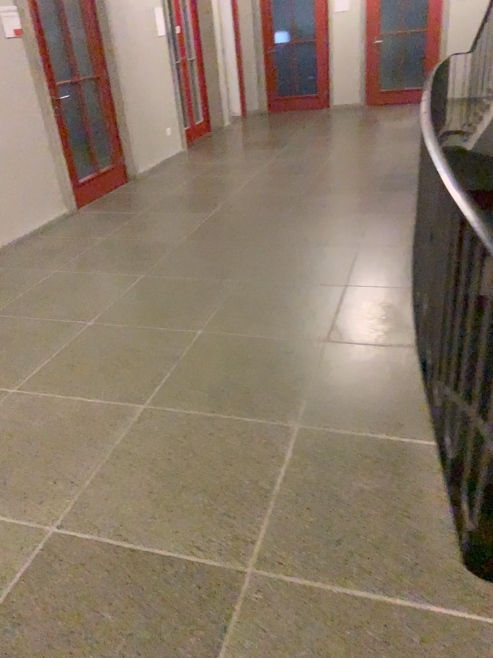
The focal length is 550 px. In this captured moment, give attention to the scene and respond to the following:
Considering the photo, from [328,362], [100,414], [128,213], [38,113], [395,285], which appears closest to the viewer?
[100,414]

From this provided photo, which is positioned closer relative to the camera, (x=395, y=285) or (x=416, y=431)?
(x=416, y=431)

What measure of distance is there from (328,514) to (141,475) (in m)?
0.70

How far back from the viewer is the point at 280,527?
1.75m

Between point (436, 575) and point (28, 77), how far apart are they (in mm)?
4521

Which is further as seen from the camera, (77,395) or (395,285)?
(395,285)

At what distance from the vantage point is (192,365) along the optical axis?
2660 millimetres

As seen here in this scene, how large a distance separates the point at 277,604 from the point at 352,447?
0.69 metres

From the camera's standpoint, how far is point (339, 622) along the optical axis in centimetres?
146

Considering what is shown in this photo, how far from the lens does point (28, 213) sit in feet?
14.9

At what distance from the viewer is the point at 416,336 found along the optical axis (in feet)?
8.81

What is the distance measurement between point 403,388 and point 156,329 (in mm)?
1377

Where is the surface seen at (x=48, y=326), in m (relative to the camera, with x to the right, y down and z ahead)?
(-1.14, 0.03, 3.18)

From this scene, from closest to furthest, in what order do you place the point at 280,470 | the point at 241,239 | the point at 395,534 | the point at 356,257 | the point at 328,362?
the point at 395,534 → the point at 280,470 → the point at 328,362 → the point at 356,257 → the point at 241,239

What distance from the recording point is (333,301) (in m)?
3.12

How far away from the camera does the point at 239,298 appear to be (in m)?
3.27

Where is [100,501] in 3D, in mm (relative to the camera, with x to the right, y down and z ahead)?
(-509, 628, 1914)

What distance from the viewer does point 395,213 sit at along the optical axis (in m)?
4.40

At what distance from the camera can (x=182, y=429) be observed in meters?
2.23

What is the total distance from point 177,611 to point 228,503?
1.33 ft

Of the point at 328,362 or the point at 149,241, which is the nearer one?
the point at 328,362

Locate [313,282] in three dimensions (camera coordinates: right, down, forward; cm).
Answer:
(42, -24, 336)

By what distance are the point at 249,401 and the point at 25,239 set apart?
3081mm
